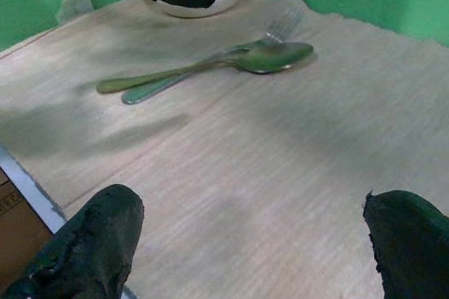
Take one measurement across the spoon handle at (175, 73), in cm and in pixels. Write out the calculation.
Real size ≈ 11.8 cm
Edges: (96, 88), (225, 64)
Size in the image = √((225 - 96)² + (88 - 64)²) = 131 px
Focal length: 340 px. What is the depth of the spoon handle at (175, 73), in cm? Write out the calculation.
Depth = focal length × real size / size in the image = 340 × 11.8 / 131 = 30.6 cm
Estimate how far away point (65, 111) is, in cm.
29.2
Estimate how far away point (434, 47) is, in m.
0.30
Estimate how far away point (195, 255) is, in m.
0.19
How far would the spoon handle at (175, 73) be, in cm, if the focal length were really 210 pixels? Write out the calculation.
Depth = focal length × real size / size in the image = 210 × 11.8 / 131 = 18.9 cm
